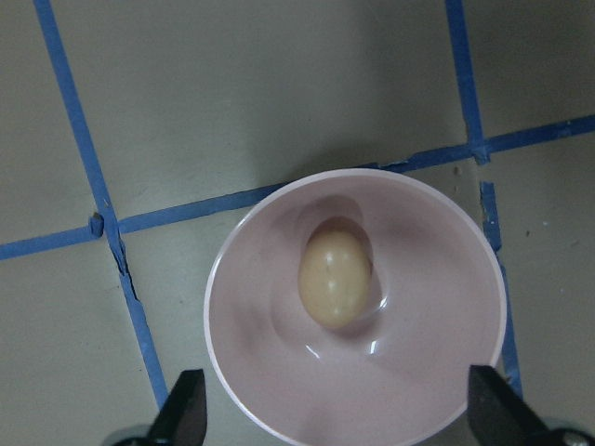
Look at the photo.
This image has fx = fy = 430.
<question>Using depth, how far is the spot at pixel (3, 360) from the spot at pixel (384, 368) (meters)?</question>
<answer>About 0.255 meters.</answer>
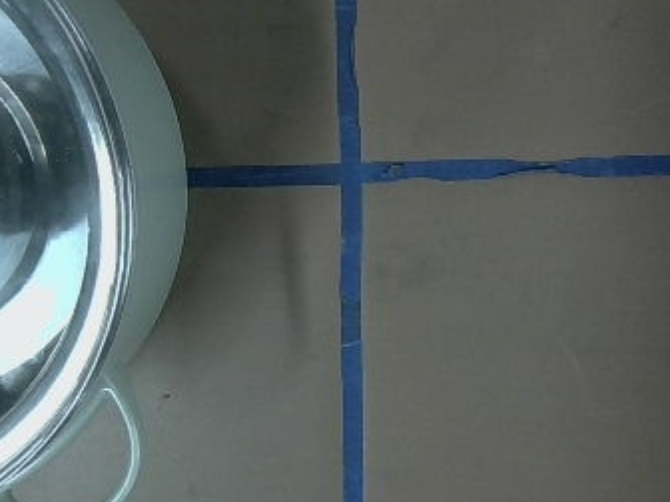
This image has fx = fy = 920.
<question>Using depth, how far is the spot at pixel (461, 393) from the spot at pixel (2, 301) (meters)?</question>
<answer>About 0.224 meters.</answer>
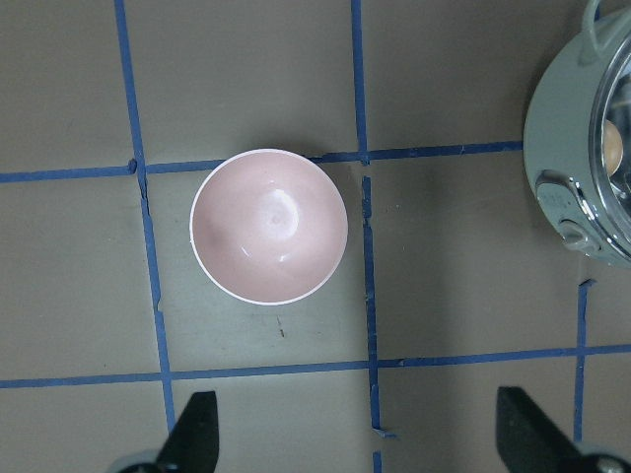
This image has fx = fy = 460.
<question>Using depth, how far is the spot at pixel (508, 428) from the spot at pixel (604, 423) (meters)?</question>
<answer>About 0.515 meters.</answer>
